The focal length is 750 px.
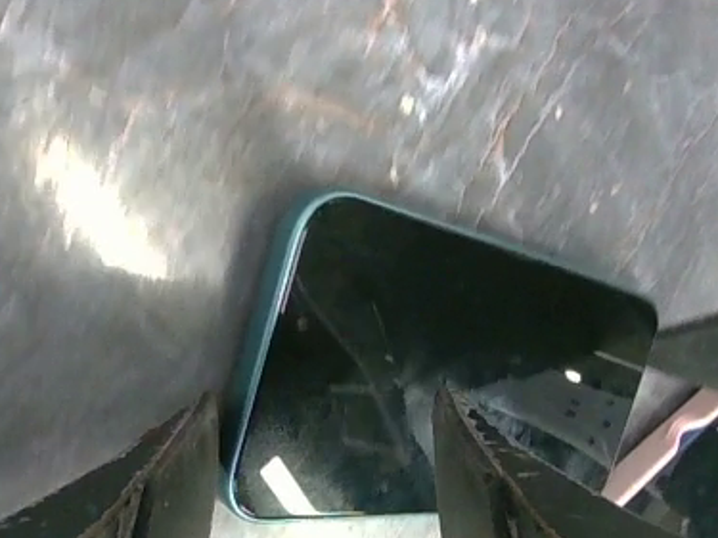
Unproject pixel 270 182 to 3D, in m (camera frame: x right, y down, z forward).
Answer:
(-0.018, -0.017, 0.151)

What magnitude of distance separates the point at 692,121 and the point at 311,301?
15.5 cm

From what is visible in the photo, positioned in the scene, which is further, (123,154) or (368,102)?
(368,102)

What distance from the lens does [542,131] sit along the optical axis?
19.9 cm

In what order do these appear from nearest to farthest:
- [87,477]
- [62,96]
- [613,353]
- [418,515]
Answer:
[87,477]
[62,96]
[418,515]
[613,353]

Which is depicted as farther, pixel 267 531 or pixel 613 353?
pixel 613 353

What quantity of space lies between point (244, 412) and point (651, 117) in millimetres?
154

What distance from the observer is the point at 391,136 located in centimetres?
16.8

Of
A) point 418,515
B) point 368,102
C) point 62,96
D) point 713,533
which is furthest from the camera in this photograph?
point 713,533

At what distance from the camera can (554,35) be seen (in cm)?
19.5

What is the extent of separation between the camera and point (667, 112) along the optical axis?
0.764 feet

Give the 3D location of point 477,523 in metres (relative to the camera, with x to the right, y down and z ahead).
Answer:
(0.016, 0.035, 0.102)

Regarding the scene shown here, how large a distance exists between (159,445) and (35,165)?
5.0cm

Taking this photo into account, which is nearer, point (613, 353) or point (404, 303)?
point (404, 303)

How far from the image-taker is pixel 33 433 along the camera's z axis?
0.129 metres

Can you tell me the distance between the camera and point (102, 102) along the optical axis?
0.127 m

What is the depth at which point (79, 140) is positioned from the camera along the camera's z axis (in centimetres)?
12.6

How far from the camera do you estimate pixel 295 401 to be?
0.156 metres

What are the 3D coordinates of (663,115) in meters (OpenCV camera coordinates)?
(0.092, -0.046, 0.232)

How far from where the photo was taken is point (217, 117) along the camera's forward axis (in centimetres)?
14.1

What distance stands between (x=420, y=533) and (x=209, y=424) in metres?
0.093

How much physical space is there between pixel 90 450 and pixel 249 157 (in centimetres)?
6.3

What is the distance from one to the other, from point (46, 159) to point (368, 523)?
0.383 ft
